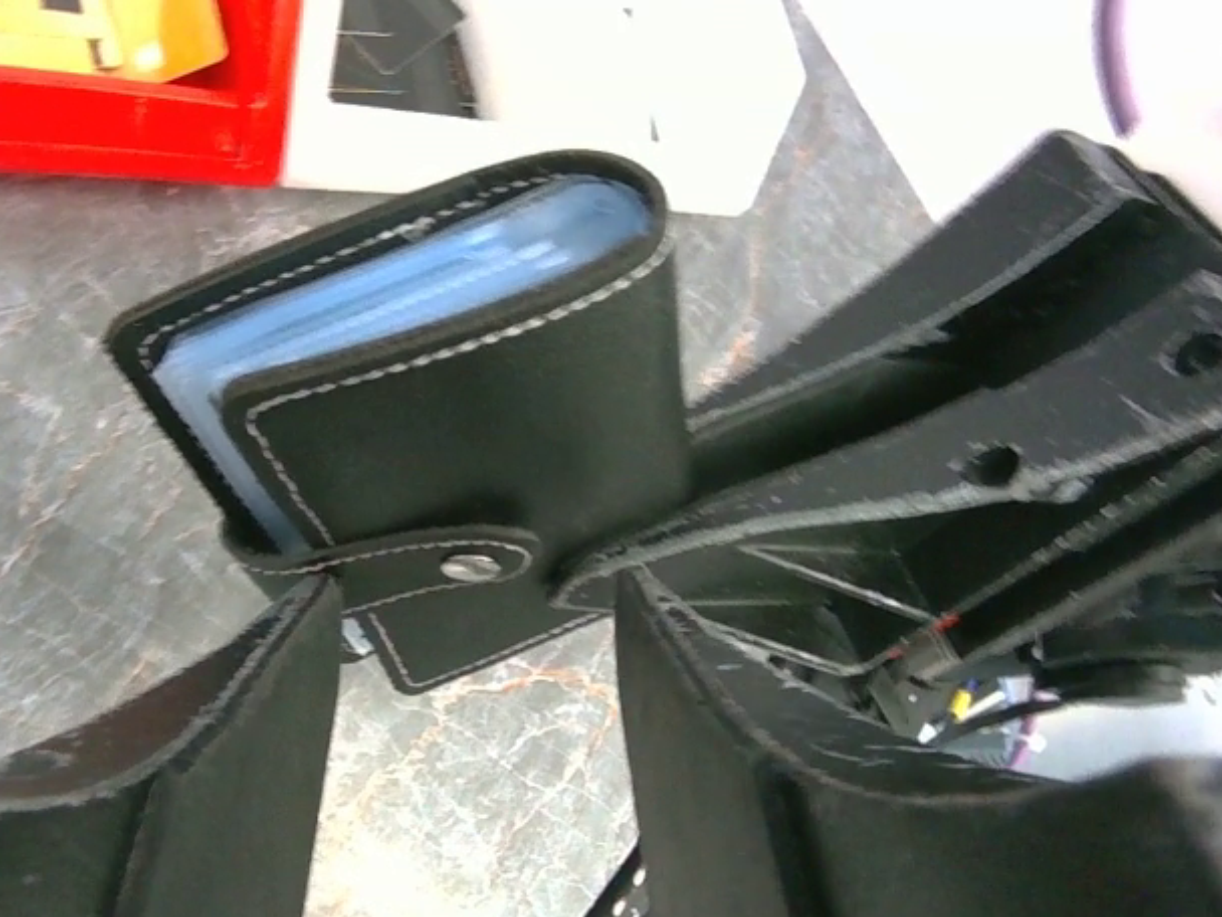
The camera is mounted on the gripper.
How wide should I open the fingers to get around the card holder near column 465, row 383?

about 7.6 cm

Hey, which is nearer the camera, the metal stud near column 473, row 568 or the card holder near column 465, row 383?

the card holder

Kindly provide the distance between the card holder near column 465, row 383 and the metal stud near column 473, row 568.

about 4.5 cm

